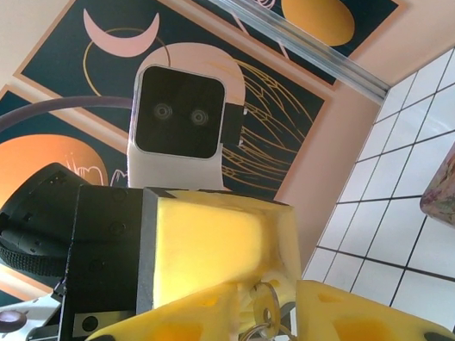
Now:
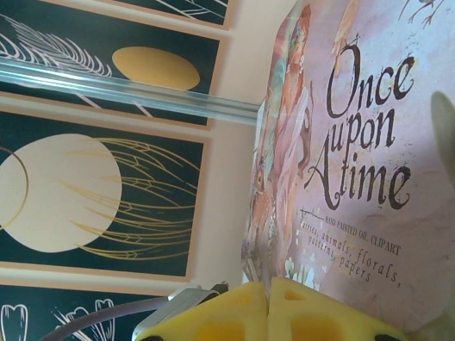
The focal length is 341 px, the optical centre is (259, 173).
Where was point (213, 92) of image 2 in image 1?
[353, 57]
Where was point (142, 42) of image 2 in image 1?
out of view
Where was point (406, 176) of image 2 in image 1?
out of view
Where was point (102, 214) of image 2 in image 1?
hidden
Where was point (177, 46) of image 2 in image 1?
out of view
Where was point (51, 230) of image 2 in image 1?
hidden
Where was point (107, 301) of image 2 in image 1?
hidden
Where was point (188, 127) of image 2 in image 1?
[316, 81]
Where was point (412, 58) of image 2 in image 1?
out of view
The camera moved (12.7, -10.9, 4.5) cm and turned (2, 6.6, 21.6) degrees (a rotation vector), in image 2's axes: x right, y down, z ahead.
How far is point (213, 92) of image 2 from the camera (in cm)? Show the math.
In image 1: (353, 57)
Lens distortion: small
With the camera's turn undone = (353, 57) rotated by (-2, -6.6, -21.6) degrees = (267, 53)
Shift in x = 267 - 213 = 54 px
Pixels from centre = 267 - 259 = 8 px
Depth = (focal length * move right - pixels from centre * move ahead) / shift = (341 * 12.7 - 8 * 4.5) / 54 = (4330.7 - 36) / 54 = 4294.7 / 54 = 79.5 cm
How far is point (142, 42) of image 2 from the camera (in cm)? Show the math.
In image 1: out of view, so can't triangulate
Depth by eye ≈ 62.8 cm
